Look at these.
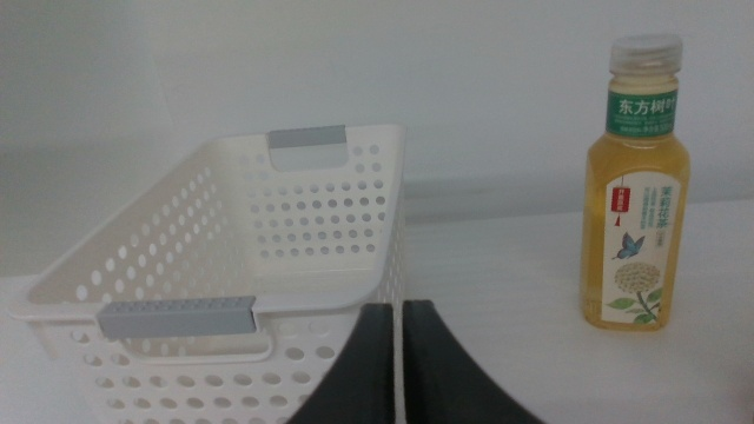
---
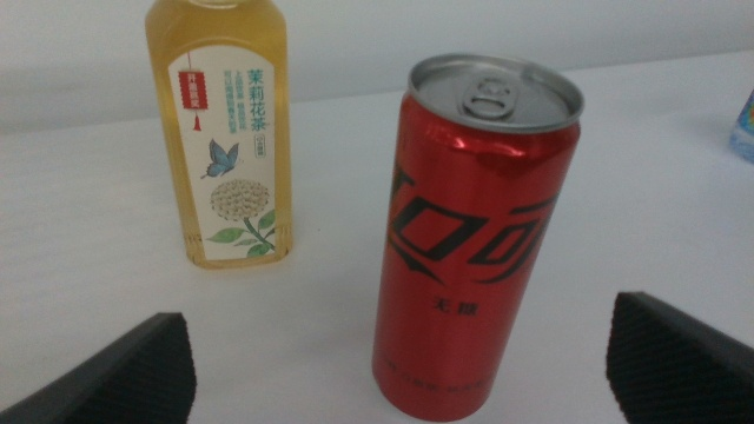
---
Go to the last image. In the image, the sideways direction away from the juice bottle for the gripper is right.
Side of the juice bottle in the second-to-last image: right.
